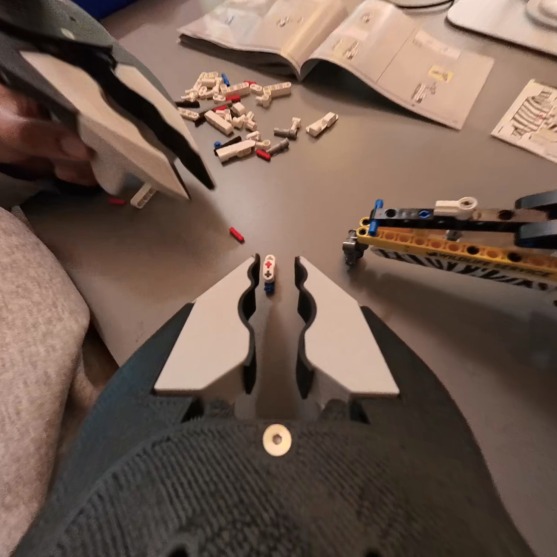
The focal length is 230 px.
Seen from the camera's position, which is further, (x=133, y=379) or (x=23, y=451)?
(x=23, y=451)

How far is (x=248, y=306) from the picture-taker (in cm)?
10.6

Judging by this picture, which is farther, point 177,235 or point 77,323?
point 177,235

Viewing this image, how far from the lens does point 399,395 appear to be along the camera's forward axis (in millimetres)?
63

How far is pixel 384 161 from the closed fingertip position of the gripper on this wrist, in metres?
0.152

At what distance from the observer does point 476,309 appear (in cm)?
16.2

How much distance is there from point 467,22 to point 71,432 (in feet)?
1.840

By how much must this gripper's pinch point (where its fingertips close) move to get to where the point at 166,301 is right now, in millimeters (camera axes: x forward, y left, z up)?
(26, 85, -32)

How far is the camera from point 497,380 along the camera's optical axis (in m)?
0.145

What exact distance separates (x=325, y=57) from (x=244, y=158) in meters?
0.134

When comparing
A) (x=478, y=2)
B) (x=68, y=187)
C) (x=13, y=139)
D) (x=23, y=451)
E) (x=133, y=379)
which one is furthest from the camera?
(x=478, y=2)

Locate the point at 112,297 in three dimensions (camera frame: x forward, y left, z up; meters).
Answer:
(0.183, 0.129, -0.015)

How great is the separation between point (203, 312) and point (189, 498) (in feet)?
0.184

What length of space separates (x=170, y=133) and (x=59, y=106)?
0.189ft

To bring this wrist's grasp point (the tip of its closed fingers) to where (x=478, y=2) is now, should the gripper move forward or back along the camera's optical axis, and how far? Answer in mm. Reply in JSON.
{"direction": "forward", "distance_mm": 149}

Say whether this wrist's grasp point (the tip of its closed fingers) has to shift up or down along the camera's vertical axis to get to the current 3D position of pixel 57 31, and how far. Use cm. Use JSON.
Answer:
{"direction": "up", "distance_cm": 12.9}

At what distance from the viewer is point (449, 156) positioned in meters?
0.215

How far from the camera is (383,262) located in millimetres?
180

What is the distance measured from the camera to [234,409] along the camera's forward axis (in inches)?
5.81

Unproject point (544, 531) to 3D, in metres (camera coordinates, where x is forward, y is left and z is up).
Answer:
(0.118, -0.134, -0.127)

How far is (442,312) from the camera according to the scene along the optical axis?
0.162 meters

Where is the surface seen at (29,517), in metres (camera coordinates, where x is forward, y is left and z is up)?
(0.110, 0.117, -0.112)

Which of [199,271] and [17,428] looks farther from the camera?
[199,271]

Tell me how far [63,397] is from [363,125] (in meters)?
0.324

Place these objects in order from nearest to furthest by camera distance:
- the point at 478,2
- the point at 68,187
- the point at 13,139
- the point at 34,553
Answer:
the point at 34,553 < the point at 13,139 < the point at 68,187 < the point at 478,2

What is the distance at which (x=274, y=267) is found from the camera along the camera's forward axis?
0.169 meters

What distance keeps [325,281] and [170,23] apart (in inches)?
18.56
